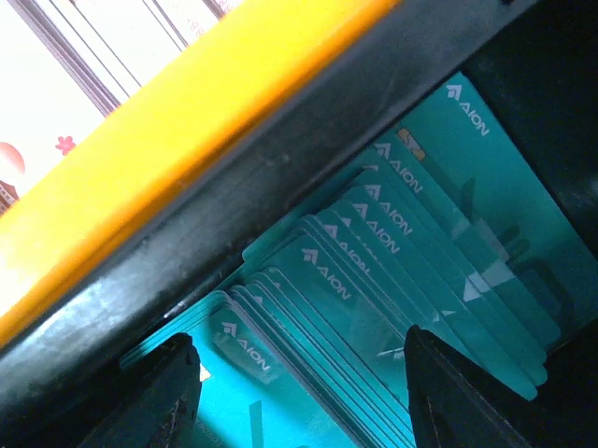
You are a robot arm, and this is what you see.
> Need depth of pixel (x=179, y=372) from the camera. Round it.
It's about 0.09m away.
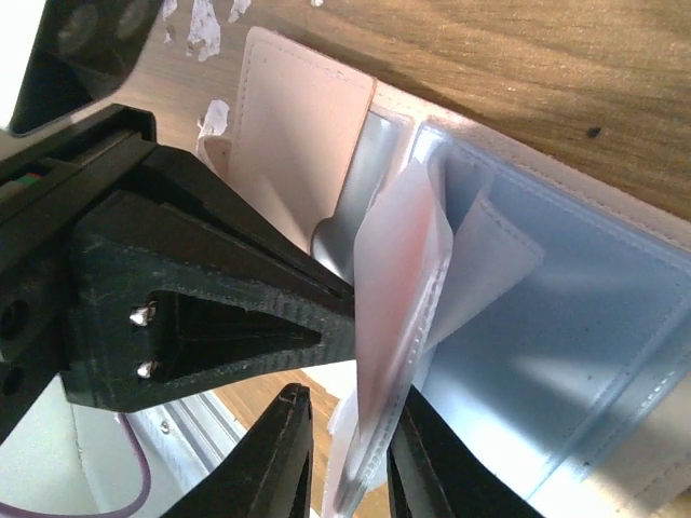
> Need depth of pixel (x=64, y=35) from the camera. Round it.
It's about 0.07m away.
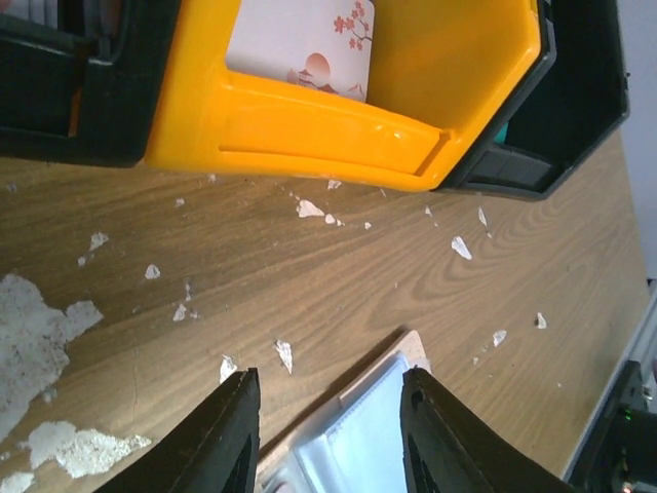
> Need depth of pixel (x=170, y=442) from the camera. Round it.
It's about 0.06m away.
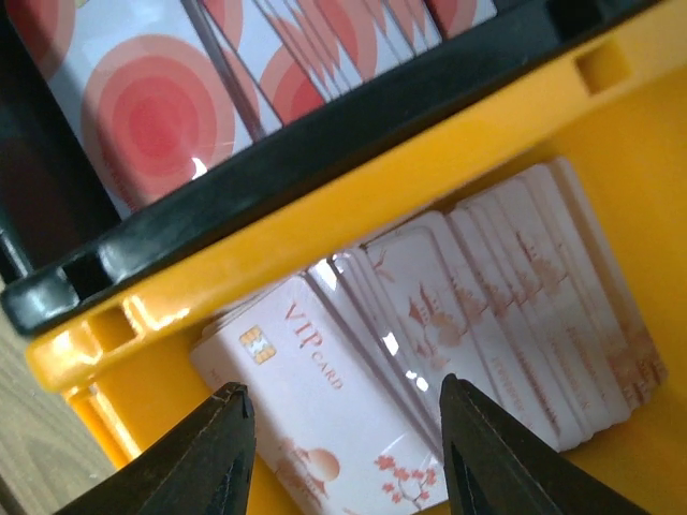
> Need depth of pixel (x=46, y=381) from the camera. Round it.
It's about 0.07m away.
